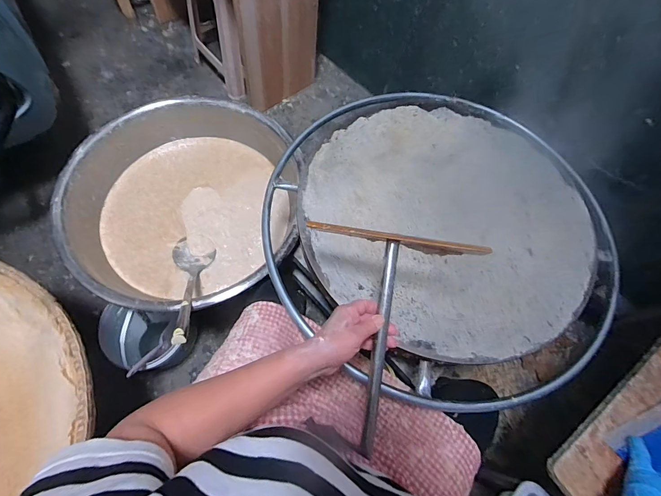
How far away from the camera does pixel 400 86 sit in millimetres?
1445

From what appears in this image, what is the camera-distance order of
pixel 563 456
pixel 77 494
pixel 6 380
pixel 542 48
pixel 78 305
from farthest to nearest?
pixel 78 305 > pixel 542 48 > pixel 6 380 > pixel 563 456 > pixel 77 494

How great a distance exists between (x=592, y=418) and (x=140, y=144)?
119.5cm

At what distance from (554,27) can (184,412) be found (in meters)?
1.254

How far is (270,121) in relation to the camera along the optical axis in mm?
969

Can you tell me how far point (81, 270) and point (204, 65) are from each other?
1179mm

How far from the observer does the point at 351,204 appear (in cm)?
70.6

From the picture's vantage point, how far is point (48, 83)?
1.044m

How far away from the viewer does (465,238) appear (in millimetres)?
699

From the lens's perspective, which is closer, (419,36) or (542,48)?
(542,48)

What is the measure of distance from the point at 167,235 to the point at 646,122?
128.6 centimetres

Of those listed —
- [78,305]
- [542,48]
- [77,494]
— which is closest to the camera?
[77,494]

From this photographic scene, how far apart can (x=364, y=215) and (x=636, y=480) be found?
0.552m

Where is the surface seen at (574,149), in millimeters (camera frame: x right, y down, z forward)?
(753, -306, 1111)

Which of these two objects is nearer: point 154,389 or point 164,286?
point 164,286

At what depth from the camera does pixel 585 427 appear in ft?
1.941

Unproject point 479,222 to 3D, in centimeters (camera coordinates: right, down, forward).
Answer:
(29.4, -5.3, 71.0)

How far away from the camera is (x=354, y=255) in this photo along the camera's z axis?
658 mm

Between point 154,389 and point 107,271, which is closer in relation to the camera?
point 107,271

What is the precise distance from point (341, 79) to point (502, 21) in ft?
2.458

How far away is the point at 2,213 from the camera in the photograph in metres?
1.188

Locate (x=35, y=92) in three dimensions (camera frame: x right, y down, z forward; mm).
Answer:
(-858, -452, 983)

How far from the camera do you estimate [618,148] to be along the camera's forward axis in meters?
1.024
